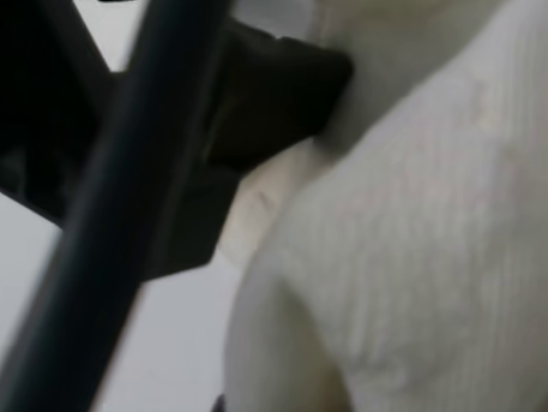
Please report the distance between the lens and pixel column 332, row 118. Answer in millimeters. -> 182 mm, roughly.
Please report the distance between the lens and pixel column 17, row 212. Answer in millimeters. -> 289 mm, roughly.
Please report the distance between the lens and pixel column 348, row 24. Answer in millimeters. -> 179 mm, roughly.
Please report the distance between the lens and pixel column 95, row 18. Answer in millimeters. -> 242 mm, roughly.
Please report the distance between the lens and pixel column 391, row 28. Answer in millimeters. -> 172 mm, roughly.
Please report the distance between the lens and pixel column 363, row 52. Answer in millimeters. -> 176 mm, roughly.
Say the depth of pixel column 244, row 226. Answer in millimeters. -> Maybe 208 mm.
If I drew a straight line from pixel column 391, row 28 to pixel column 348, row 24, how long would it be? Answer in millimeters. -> Roughly 12 mm.
